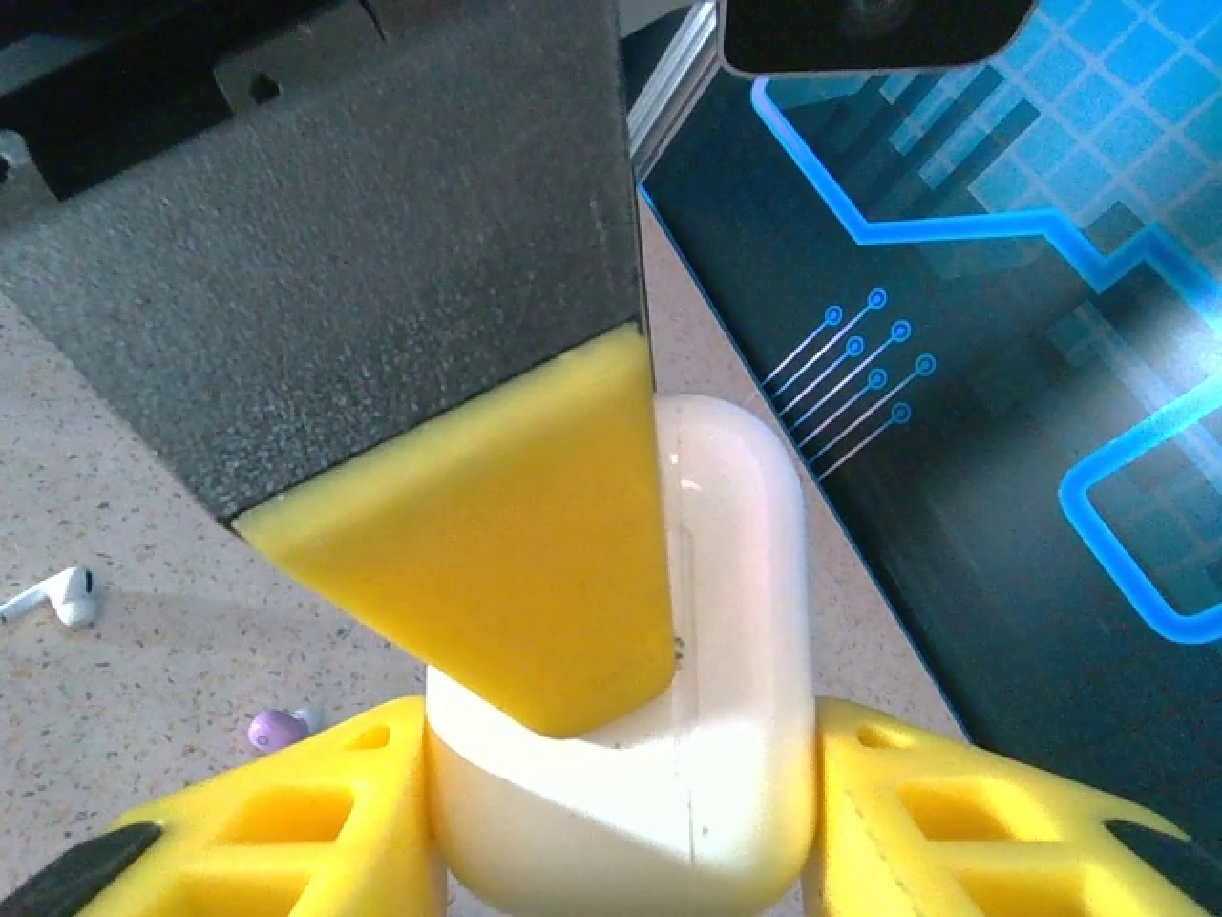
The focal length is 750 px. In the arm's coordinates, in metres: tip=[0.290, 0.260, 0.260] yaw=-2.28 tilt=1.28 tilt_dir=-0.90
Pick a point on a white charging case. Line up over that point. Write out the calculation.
White charging case: pixel (736, 554)
Going straight down, the gripper lands at: (624, 743)
Gap right in the picture ≈ -0.007 m, after correcting for the viewing angle (in raw pixels, the point is right of the landing spot)
Gap up in the picture ≈ 0.006 m
Picture right, in the arm's axes = (cos(yaw), sin(yaw)) = (cos(-2.28), sin(-2.28)) = (-0.651, -0.759)
Picture up, in the arm's axes = (-sin(yaw), cos(yaw)) = (0.759, -0.651)
Move = gap right * picture right + gap up * picture up = -0.007 * (-0.651, -0.759) + 0.006 * (0.759, -0.651) = (0.009, 0.001) m
New position = tip + move = (0.290, 0.260) + (0.009, 0.001) = (0.299, 0.261) m
Distance to move = sqrt(0.009^2 + 0.001^2) = 0.009 m
Already lined up (within 0.02 m)? 0.009 < 0.02, so yes
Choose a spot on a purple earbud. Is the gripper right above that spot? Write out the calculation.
Purple earbud: pixel (279, 726)
Going straight down, the gripper lands at: (624, 743)
Gap right in the picture ≈ -0.014 m
Gap up in the picture ≈ 0.093 m
Picture right, in the arm's axes = (cos(yaw), sin(yaw)) = (cos(-2.28), sin(-2.28)) = (-0.651, -0.759)
Picture up, in the arm's axes = (-sin(yaw), cos(yaw)) = (0.759, -0.651)
Move = gap right * picture right + gap up * picture up = -0.014 * (-0.651, -0.759) + 0.093 * (0.759, -0.651) = (0.080, -0.050) m
New position = tip + move = (0.290, 0.260) + (0.080, -0.050) = (0.370, 0.210) m
Distance to move = sqrt(0.080^2 + (-0.050)^2) = 0.094 m
Lined up (within 0.02 m)? 0.094 >= 0.02, so no
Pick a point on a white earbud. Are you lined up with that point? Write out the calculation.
White earbud: pixel (58, 598)
Going straight down, the gripper lands at: (624, 743)
Gap right in the picture ≈ -0.106 m
Gap up in the picture ≈ 0.122 m
Picture right, in the arm's axes = (cos(yaw), sin(yaw)) = (cos(-2.28), sin(-2.28)) = (-0.651, -0.759)
Picture up, in the arm's axes = (-sin(yaw), cos(yaw)) = (0.759, -0.651)
Move = gap right * picture right + gap up * picture up = -0.106 * (-0.651, -0.759) + 0.122 * (0.759, -0.651) = (0.162, 0.001) m
New position = tip + move = (0.290, 0.260) + (0.162, 0.001) = (0.452, 0.261) m
Distance to move = sqrt(0.162^2 + 0.001^2) = 0.162 m
Lined up (within 0.02 m)? 0.162 >= 0.02, so no
